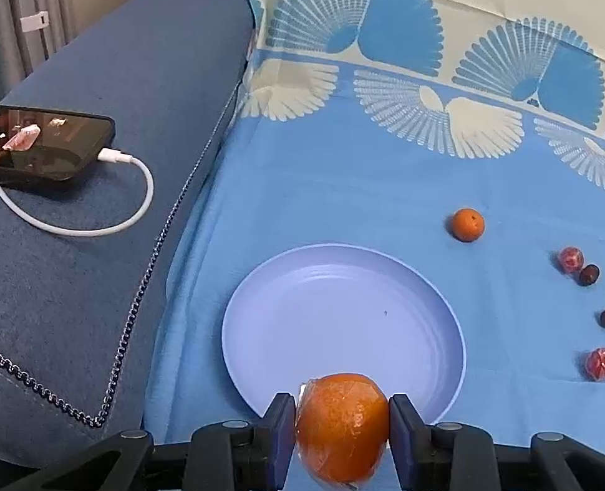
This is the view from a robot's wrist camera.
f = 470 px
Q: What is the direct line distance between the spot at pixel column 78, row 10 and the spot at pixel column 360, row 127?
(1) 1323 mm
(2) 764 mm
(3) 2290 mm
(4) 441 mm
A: 2
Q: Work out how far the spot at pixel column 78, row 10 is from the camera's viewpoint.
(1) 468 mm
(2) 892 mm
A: 2
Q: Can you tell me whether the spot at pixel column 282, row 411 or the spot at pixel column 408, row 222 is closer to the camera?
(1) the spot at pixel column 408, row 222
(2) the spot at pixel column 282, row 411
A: 2
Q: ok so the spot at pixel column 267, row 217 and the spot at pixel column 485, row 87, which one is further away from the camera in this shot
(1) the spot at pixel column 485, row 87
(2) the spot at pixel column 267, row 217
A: 1
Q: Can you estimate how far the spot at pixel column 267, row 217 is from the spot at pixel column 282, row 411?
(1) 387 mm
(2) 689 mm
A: 1
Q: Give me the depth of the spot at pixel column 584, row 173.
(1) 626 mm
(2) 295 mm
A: 1
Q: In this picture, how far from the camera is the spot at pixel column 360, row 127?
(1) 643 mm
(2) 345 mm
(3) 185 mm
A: 1
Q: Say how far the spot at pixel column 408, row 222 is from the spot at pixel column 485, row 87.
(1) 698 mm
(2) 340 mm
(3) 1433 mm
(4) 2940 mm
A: 2
